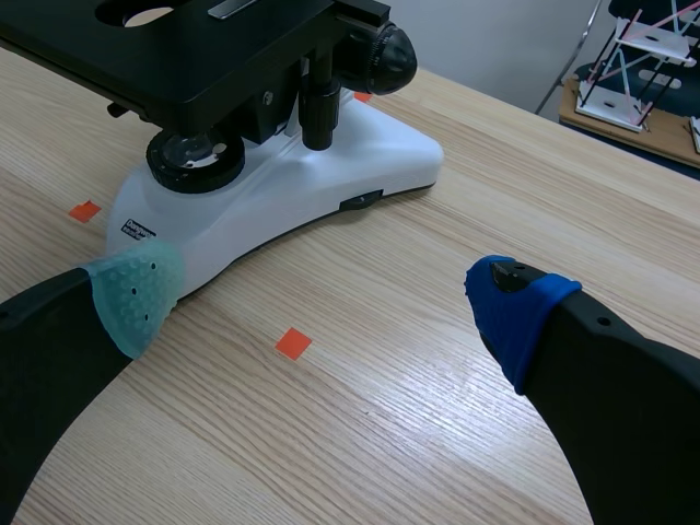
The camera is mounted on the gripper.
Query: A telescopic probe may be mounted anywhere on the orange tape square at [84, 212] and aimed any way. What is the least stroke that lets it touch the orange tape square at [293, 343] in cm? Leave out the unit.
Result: 20
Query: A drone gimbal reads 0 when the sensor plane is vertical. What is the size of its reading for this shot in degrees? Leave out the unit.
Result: 54
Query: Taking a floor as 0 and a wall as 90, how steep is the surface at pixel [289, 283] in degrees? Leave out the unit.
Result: 0
